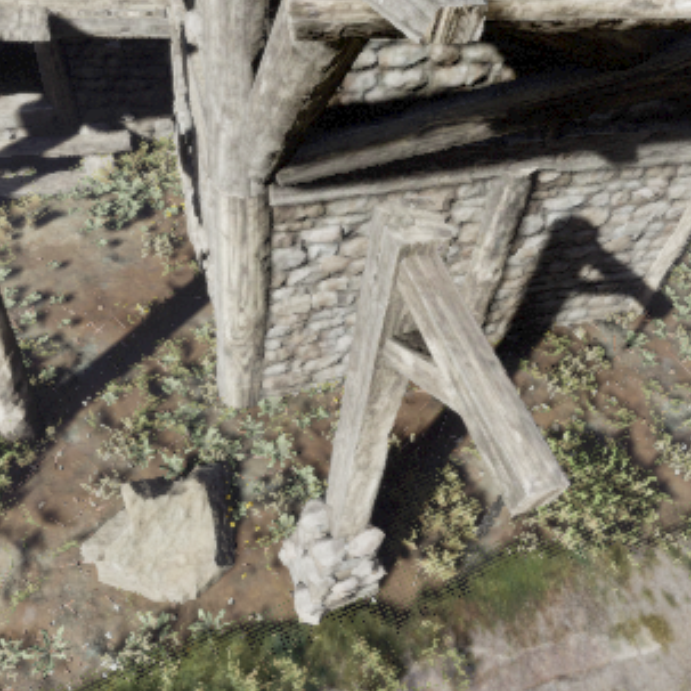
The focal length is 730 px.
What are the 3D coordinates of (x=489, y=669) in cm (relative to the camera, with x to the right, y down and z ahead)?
(130, 285, 656)

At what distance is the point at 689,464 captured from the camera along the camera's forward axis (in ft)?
25.9

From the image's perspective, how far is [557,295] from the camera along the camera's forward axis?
8327 mm

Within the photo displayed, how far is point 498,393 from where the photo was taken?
299 centimetres

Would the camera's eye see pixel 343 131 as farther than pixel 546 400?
No

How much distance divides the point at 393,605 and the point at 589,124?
15.7ft

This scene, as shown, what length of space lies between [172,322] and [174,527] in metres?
2.82

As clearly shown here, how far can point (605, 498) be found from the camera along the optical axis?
7404mm

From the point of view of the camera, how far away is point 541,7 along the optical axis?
2678 mm

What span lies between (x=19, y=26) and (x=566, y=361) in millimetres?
6697

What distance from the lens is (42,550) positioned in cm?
750

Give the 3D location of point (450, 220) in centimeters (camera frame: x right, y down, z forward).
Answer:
(102, -121, 685)

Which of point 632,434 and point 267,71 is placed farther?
point 632,434

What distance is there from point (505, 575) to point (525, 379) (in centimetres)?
236

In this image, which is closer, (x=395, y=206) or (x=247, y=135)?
(x=395, y=206)

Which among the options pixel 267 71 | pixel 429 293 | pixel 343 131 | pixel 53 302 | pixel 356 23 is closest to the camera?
pixel 356 23

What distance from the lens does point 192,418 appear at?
828 cm

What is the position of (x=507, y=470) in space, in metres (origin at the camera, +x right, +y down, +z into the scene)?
(0.64, 0.48, 2.84)

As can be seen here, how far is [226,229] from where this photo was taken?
617 cm

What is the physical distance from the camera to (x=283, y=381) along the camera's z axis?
8.20 metres

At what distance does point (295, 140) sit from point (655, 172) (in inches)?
169

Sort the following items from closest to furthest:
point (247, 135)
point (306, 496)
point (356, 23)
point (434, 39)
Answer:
1. point (434, 39)
2. point (356, 23)
3. point (247, 135)
4. point (306, 496)

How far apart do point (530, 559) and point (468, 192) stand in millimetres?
3643
